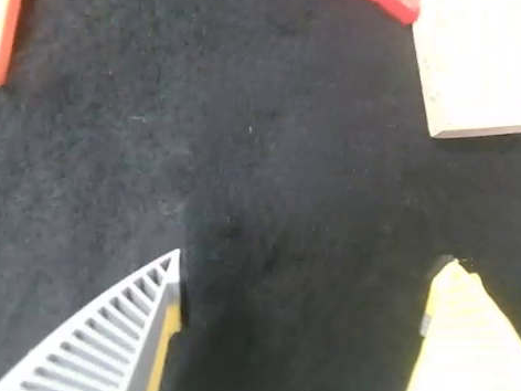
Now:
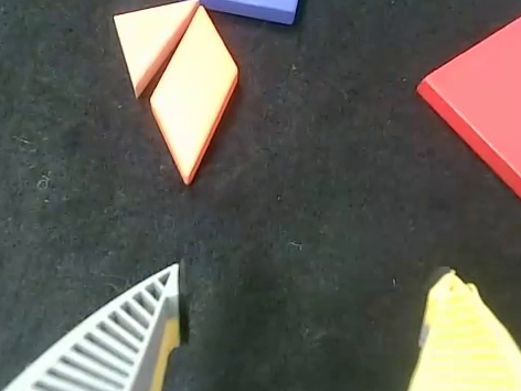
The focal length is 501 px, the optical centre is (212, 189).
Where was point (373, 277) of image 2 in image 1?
[228, 128]
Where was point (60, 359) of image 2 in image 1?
on the gripper
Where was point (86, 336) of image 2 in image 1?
on the gripper
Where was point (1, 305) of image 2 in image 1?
out of view
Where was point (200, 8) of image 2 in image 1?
out of view
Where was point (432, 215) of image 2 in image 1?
[279, 43]
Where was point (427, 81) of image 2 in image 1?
out of view
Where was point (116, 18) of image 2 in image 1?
out of view
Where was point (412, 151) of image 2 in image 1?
out of view
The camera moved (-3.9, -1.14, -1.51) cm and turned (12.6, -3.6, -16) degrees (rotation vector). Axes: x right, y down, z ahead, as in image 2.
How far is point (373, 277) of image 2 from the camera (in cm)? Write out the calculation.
Match in image 1: (228, 128)
Lens distortion: small
Without the rotation = (228, 128) rotated by (-12.6, 3.6, 16) degrees = (260, 248)
Shift in x = 260 - 373 = -113 px
Pixels from centre = 260 - 212 = 48 px
Depth = (focal length * move right - pixels from centre * move ahead) / shift = (501 * (-3.9) - 48 * (-1.51)) / (-113) = (-1953.9 - (-72.48)) / (-113) = -1881.42 / (-113) = 16.6 cm
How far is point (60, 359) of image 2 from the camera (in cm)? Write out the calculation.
Match in image 1: it moves with the camera, so can't triangulate
Depth ~ 9.3 cm
